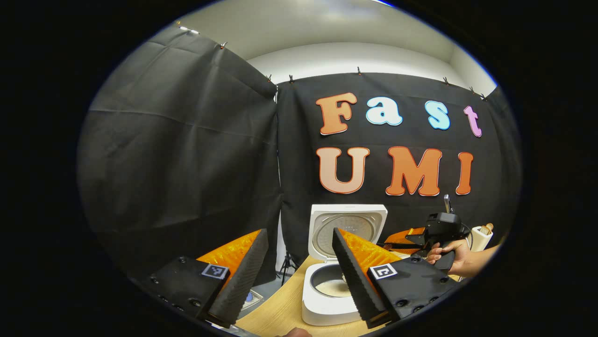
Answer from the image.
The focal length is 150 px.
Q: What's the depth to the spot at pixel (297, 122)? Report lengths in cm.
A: 95.5 cm.
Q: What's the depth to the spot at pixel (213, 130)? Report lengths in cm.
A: 49.6 cm.
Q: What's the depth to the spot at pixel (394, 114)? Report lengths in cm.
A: 71.3 cm.
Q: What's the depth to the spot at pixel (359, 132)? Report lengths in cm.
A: 80.1 cm.
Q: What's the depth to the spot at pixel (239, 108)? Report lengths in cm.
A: 63.6 cm.
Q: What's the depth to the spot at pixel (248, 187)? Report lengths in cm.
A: 69.9 cm.
